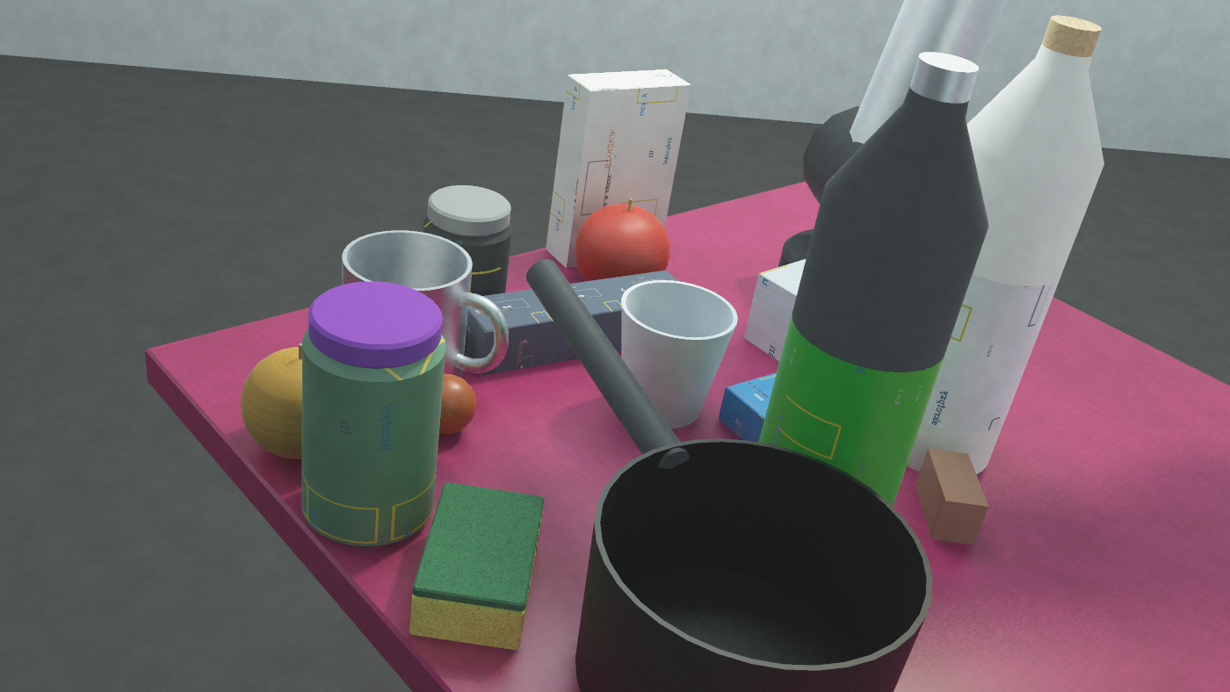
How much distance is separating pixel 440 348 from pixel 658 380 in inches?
7.85

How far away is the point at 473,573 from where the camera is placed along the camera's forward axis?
611 mm

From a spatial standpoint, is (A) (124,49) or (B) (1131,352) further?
(A) (124,49)

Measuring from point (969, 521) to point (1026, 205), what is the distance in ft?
0.666

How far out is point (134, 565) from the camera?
1490mm

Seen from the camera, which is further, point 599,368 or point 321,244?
point 321,244

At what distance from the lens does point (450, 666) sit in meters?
0.599

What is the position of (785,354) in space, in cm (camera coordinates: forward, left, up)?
(65.6, -9.7, -0.5)

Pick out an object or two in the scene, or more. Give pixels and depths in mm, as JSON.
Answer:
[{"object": "sponge", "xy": [477, 566], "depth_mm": 615}, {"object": "jar", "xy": [371, 412], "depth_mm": 611}]

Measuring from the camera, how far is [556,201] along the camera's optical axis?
3.256 ft

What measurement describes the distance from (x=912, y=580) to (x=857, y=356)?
11.9 centimetres

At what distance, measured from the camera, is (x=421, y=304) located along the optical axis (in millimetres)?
636

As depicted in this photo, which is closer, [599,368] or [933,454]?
[599,368]

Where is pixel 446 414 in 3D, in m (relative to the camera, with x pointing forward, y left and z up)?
(0.747, 0.109, -0.045)

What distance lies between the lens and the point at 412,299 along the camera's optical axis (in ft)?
2.096

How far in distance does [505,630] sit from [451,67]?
2.700 meters

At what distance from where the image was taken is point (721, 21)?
10.402 feet

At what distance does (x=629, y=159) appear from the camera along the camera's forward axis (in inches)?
38.28
